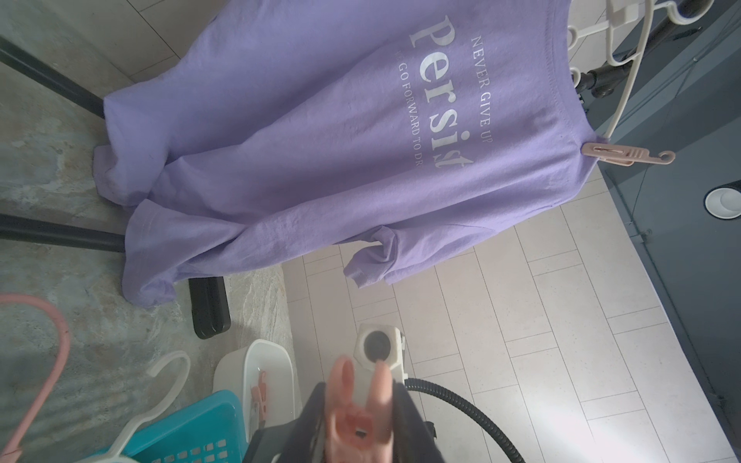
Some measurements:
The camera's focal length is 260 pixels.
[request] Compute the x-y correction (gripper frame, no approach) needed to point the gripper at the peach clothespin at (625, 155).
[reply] right 32.3 cm; up 3.5 cm
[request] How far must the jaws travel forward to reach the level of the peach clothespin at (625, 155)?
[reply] 26.2 cm
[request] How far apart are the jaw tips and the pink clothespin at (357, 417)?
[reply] 1.5 cm
